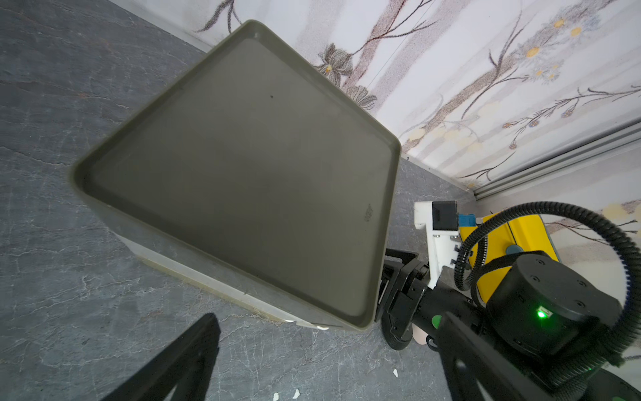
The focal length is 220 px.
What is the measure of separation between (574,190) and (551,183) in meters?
0.057

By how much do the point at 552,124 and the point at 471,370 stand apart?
2.621ft

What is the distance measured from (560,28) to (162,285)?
76.3 cm

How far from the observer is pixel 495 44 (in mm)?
444

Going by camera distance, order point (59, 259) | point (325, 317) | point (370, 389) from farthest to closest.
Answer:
point (370, 389) > point (59, 259) > point (325, 317)

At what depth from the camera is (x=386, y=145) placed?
262 millimetres

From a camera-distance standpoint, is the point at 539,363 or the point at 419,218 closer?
the point at 539,363

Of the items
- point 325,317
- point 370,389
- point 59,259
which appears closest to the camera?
point 325,317

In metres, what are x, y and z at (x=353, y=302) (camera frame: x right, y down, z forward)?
(0.021, 0.074, 0.170)

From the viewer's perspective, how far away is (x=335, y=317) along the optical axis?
156mm

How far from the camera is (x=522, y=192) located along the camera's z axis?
2.445 feet

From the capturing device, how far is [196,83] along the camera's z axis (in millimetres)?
168

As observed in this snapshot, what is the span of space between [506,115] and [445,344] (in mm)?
699

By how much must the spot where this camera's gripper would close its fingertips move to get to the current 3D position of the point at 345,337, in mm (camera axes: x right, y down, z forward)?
(34, 167, 280)

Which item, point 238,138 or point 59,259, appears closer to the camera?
point 238,138

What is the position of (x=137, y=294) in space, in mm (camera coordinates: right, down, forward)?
(-221, 107, 262)

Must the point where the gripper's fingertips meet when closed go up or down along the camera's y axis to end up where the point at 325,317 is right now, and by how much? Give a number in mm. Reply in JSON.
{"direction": "down", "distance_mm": 29}

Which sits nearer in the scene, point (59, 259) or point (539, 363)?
point (539, 363)

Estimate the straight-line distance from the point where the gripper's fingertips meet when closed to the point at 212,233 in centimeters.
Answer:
8.8

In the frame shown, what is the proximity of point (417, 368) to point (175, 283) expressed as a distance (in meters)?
0.442

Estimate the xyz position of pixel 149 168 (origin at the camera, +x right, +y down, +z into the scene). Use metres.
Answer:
(-0.105, -0.017, 0.133)

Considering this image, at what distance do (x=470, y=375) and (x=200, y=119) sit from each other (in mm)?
194

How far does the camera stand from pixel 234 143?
16.7 cm

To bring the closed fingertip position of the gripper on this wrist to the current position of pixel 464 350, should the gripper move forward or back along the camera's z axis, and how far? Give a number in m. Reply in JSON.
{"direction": "back", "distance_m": 0.019}

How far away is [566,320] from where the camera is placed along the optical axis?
157 mm

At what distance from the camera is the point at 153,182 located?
0.432 ft

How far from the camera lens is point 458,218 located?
236 mm
